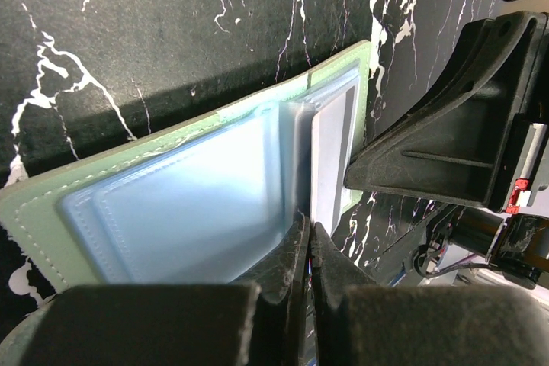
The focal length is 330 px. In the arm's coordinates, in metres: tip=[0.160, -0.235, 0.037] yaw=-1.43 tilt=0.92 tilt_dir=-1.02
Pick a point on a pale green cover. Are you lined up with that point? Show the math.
Pale green cover: pixel (26, 201)
Going straight down, the gripper lands at: (286, 213)
Gap right in the picture ≈ -0.082 m
Gap up in the picture ≈ 0.046 m
Picture right, in the arm's axes = (cos(yaw), sin(yaw)) = (cos(-1.43), sin(-1.43)) = (0.140, -0.990)
Picture up, in the arm's axes = (-sin(yaw), cos(yaw)) = (0.990, 0.140)
Move = gap right * picture right + gap up * picture up = -0.082 * (0.140, -0.990) + 0.046 * (0.990, 0.140) = (0.034, 0.088) m
New position = tip + move = (0.160, -0.235) + (0.034, 0.088) = (0.194, -0.147) m
Distance to move = sqrt(0.034^2 + 0.088^2) = 0.094 m
Lined up (within 0.02 m)? 0.094 >= 0.02, so no
